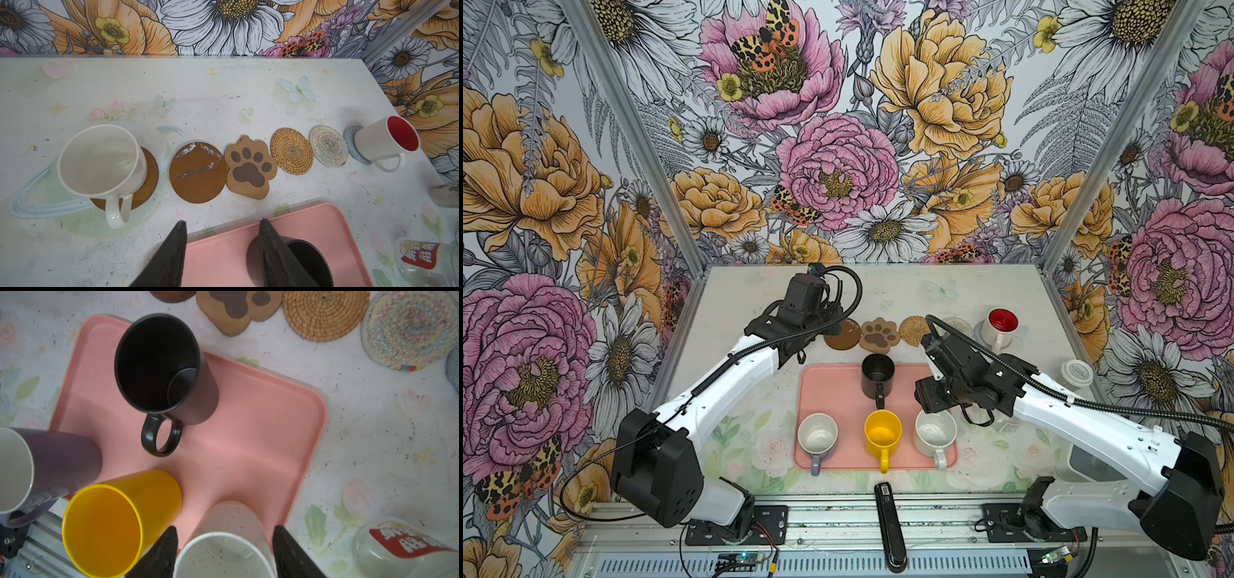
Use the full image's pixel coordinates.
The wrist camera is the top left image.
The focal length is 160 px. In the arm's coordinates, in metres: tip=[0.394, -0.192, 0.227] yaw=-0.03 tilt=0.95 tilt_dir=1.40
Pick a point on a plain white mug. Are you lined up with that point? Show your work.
Plain white mug: at (99, 161)
Going straight down, the gripper lands at: (198, 228)
Gap right in the picture ≈ -0.154 m
Gap up in the picture ≈ 0.083 m
Picture right, in the arm's axes = (cos(yaw), sin(yaw)) = (cos(-0.03), sin(-0.03)) = (1.000, -0.030)
Picture up, in the arm's axes = (-sin(yaw), cos(yaw)) = (0.030, 1.000)
Move = gap right × picture right + gap up × picture up = -0.154 × (1.000, -0.030) + 0.083 × (0.030, 1.000) = (-0.152, 0.088) m
Target = tip + move = (0.394, -0.192) + (-0.152, 0.088) = (0.242, -0.104) m
Length of the move = √((-0.152)² + 0.088²) = 0.176 m
Lined up (within 0.02 m)? 0.176 ≥ 0.02, so no
